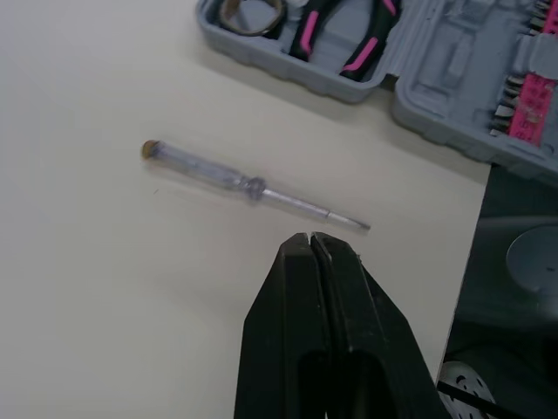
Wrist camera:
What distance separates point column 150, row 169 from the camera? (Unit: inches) 7.8in
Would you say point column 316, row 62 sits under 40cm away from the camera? yep
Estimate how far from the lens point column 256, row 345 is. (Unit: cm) 6.1cm
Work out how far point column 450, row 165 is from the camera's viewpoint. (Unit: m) 0.202m
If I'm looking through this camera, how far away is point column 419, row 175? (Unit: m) 0.199m
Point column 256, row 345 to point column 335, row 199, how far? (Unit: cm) 14.2cm
